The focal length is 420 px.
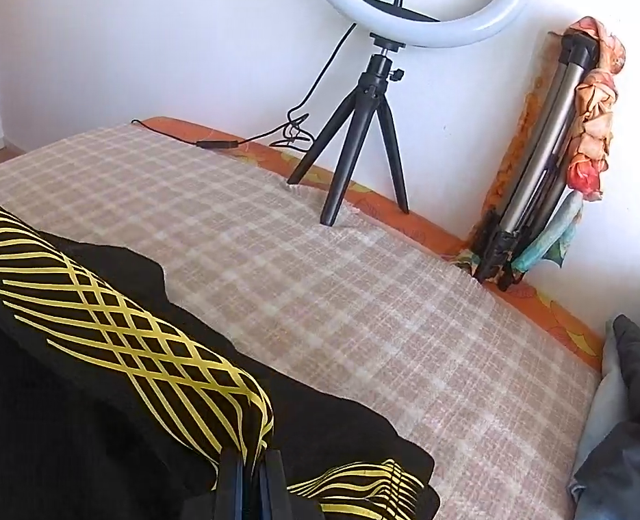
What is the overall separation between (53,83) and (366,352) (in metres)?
1.22

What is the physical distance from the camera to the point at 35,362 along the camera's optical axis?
241mm

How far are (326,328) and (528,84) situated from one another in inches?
13.93

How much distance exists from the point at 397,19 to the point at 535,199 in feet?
0.76

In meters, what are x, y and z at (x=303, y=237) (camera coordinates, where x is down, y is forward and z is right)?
(-0.024, 0.442, -0.017)

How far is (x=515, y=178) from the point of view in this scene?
42.9 centimetres

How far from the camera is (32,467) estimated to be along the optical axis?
0.595 ft

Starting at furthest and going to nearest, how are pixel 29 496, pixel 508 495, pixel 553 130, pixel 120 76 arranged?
pixel 120 76 → pixel 553 130 → pixel 508 495 → pixel 29 496

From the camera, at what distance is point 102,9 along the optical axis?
0.74 meters

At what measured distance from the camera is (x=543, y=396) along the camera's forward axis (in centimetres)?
33.3

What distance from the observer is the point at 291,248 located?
1.378 ft

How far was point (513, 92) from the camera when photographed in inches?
16.49

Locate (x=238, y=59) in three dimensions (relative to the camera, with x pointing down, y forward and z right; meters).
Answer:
(-0.332, 0.623, -0.114)

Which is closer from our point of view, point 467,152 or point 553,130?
point 553,130

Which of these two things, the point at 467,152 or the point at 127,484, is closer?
the point at 127,484

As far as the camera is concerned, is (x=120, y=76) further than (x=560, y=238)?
Yes

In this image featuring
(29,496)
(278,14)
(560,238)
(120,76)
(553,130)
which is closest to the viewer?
(29,496)

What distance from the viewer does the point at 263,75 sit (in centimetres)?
61.2

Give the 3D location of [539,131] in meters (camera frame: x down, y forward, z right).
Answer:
(-0.142, 0.381, 0.228)

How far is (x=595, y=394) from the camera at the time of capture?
0.34 m

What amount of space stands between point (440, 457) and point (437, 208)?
34.9cm

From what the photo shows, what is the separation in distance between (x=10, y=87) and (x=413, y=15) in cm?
154.7

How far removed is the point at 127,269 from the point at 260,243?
0.447ft
